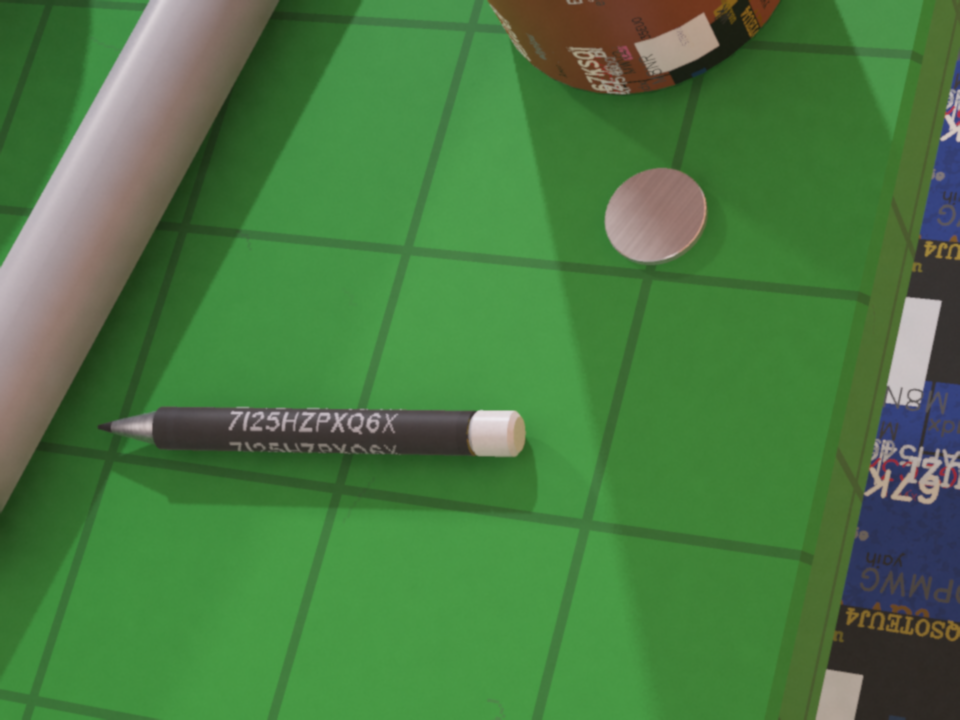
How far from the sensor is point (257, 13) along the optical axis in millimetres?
547

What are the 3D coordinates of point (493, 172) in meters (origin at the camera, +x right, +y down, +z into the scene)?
(0.003, -0.039, 0.527)

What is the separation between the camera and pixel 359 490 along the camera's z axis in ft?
1.664

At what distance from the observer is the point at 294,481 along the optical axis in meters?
0.513

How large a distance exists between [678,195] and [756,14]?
40 mm

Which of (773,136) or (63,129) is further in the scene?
(63,129)

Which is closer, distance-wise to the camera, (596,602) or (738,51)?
(596,602)

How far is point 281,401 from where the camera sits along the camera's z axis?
0.522 meters

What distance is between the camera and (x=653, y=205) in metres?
0.509

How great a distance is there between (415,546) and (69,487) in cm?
8.1

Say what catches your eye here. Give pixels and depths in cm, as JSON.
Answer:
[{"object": "coin", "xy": [656, 216], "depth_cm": 50.8}]

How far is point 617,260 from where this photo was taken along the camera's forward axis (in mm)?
509

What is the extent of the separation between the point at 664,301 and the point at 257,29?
0.115m

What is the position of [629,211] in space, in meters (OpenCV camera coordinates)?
(0.030, -0.030, 0.511)

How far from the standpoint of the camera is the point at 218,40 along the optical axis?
54.1 cm

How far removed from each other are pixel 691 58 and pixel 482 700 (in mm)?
136

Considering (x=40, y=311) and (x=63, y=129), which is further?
(x=63, y=129)

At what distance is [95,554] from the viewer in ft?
1.711
